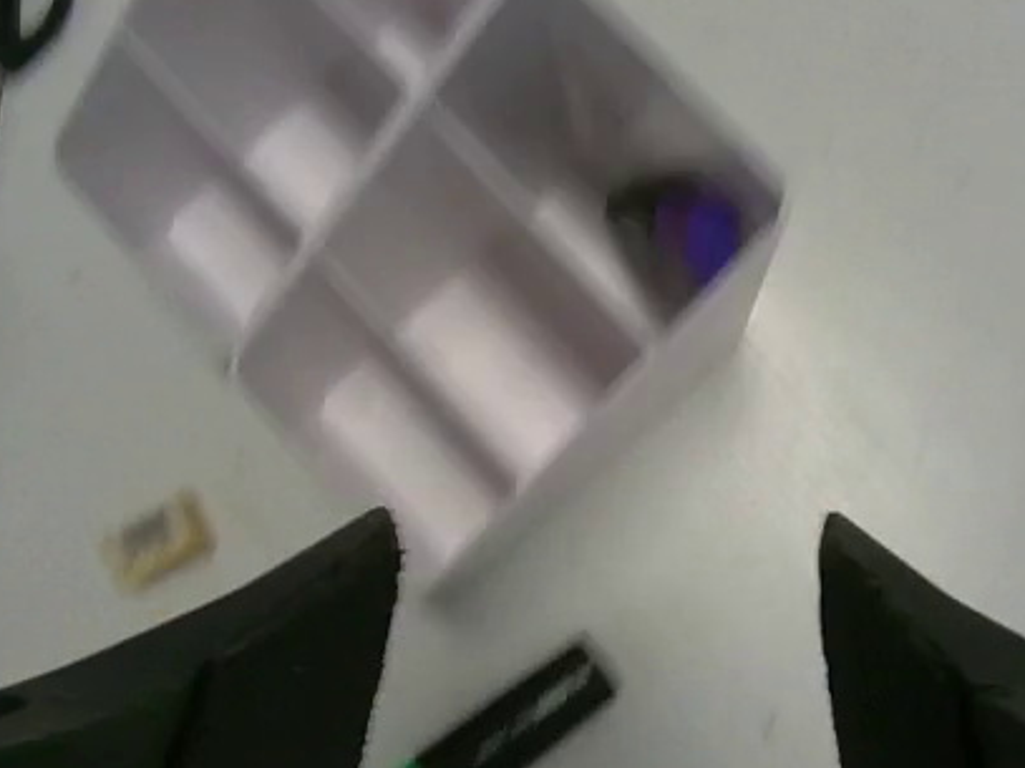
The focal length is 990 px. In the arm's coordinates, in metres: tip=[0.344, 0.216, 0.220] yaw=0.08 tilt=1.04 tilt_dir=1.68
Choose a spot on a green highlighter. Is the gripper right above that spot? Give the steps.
Green highlighter: at (515, 728)
Going straight down, the gripper lands at: (664, 558)
Gap right in the image ≈ -0.050 m
Gap up in the image ≈ -0.059 m
Image right, in the arm's axes = (cos(yaw), sin(yaw)) = (cos(0.08), sin(0.08)) = (0.997, 0.080)
Image up, in the arm's axes = (-sin(yaw), cos(yaw)) = (-0.080, 0.997)
Move = gap right × image right + gap up × image up = -0.050 × (0.997, 0.080) + (-0.059) × (-0.080, 0.997) = (-0.045, -0.063) m
Target = tip + move = (0.344, 0.216) + (-0.045, -0.063) = (0.299, 0.153) m
Distance to move = √((-0.045)² + (-0.063)²) = 0.077 m
Lined up (within 0.02 m)? 0.077 ≥ 0.02, so no
